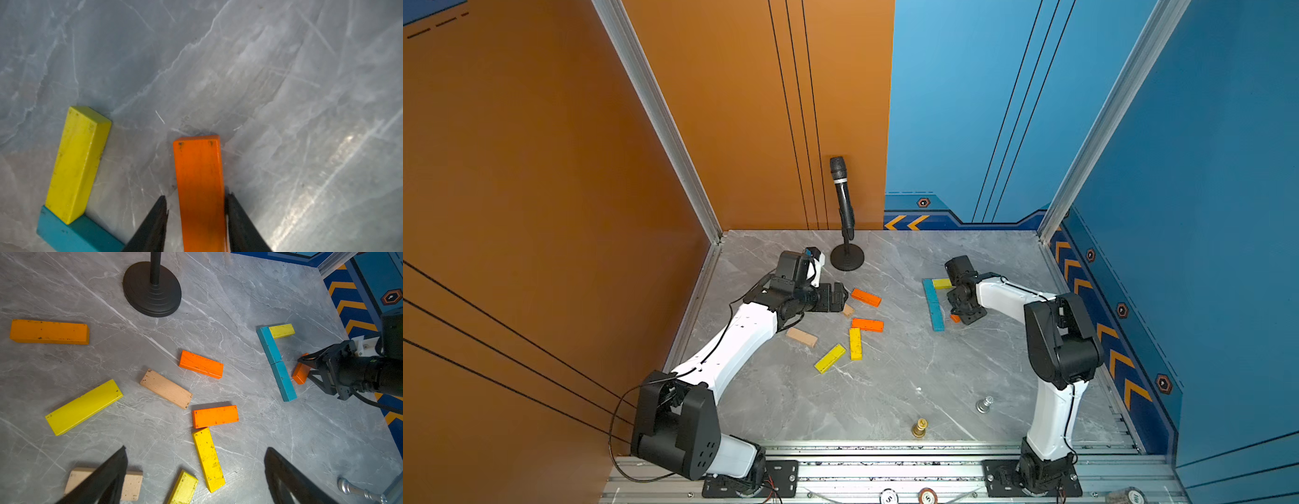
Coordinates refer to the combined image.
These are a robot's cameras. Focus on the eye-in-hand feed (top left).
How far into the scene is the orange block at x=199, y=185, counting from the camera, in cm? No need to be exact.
9 cm
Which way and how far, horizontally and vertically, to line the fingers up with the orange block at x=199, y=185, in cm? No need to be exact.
right: 0 cm and up: 2 cm
